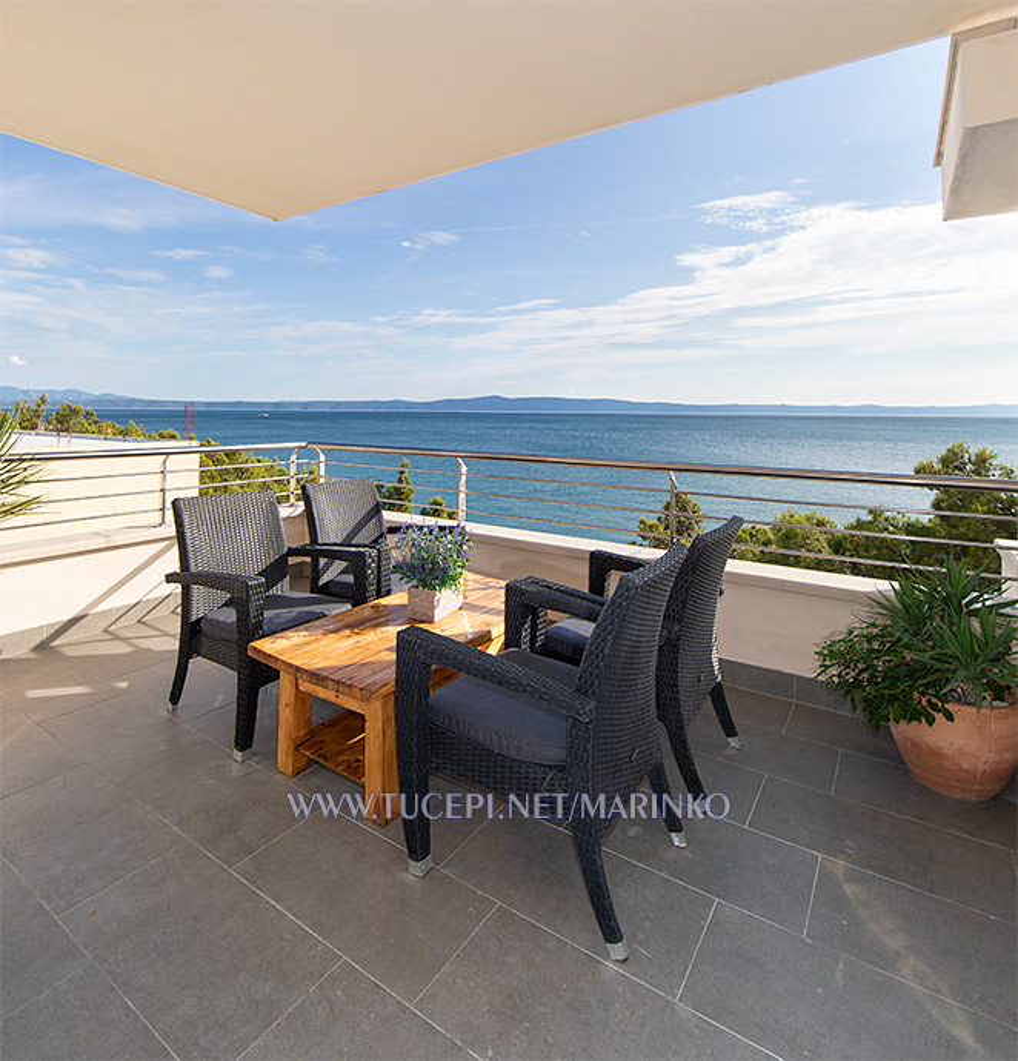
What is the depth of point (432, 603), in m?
2.334
